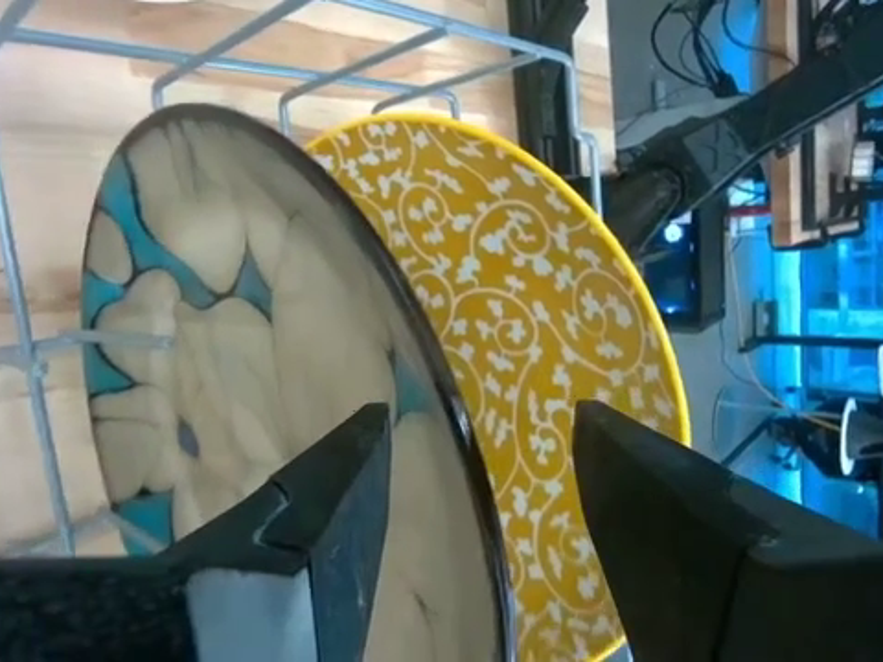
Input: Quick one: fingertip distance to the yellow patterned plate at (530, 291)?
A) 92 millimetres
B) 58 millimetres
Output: A
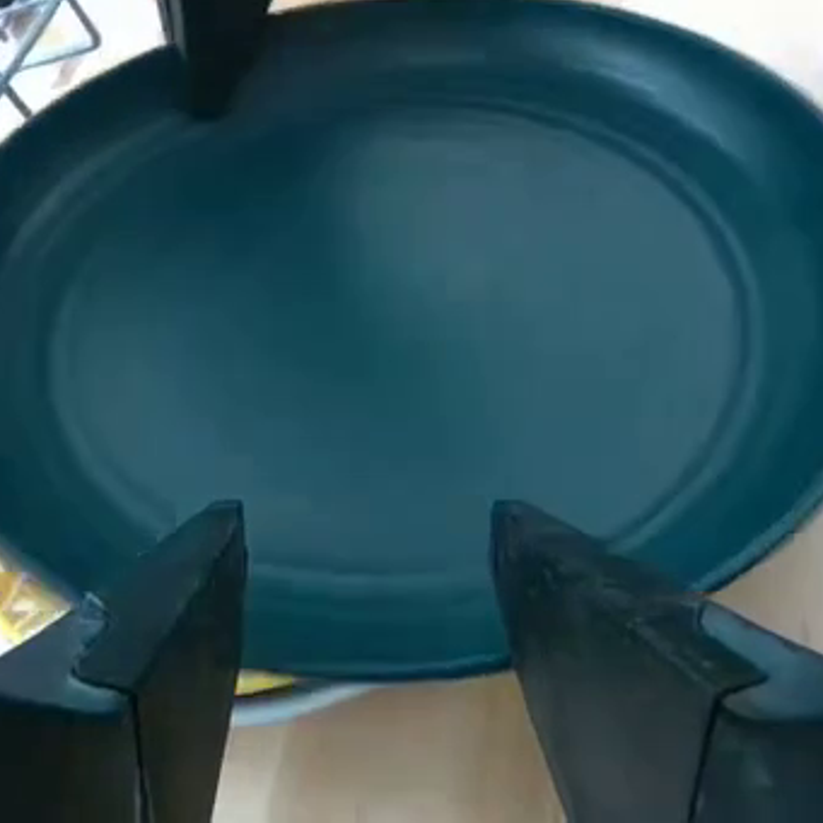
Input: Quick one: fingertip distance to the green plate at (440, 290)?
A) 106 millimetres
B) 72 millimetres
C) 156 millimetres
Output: A
